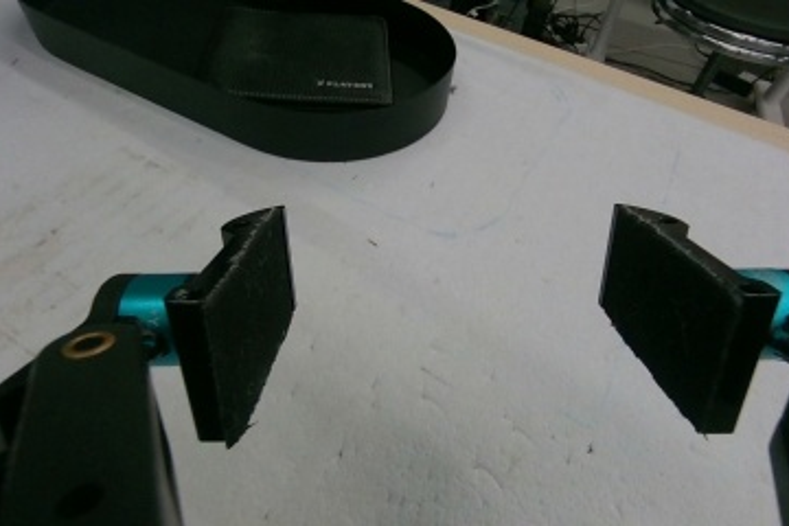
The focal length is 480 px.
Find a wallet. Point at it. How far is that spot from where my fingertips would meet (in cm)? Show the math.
Where the fingertips would meet: pixel (446, 290), depth: about 11.2 cm
Wallet: pixel (303, 55), depth: about 28.7 cm
Forward = object depth - fingertip depth = 28.7 - 11.2 = 17.5 cm
Right of the fingertips: about -7.3 cm
Down from the fingertips: about -13.2 cm
Total distance = sqrt(forward^2 + right^2 + down^2) = sqrt(17.5^2 + (-7.3)^2 + (-13.2)^2) = 23.1 cm
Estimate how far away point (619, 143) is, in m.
0.287
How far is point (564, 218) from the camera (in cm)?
24.0
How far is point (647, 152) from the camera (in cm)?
28.4
